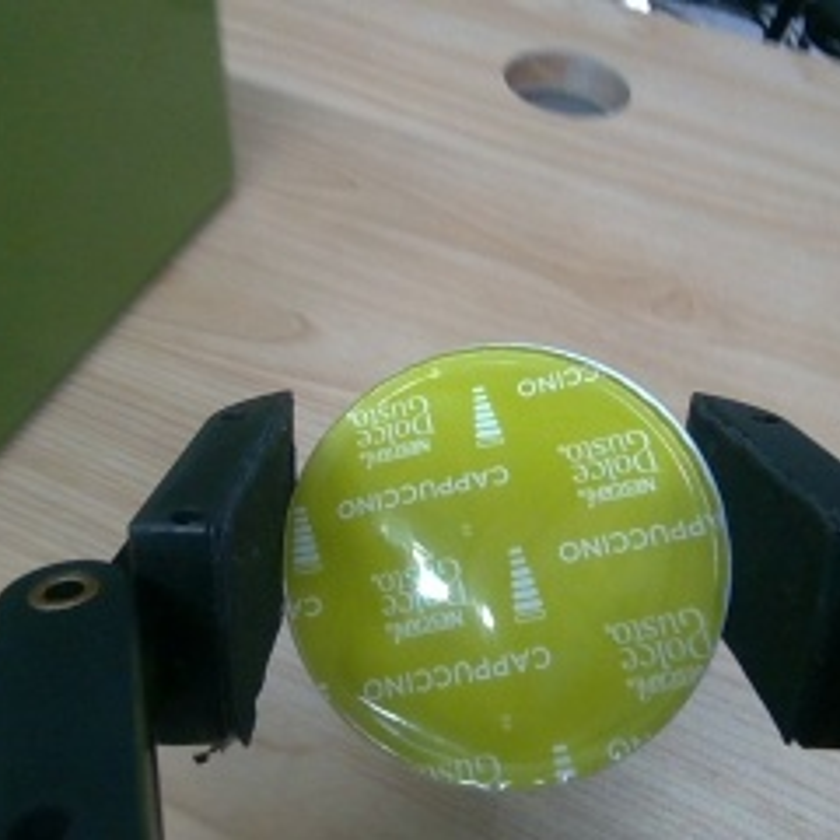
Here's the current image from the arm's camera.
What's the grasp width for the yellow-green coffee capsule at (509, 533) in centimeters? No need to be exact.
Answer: 4 centimeters
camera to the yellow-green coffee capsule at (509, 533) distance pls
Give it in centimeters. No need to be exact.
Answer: 8 centimeters
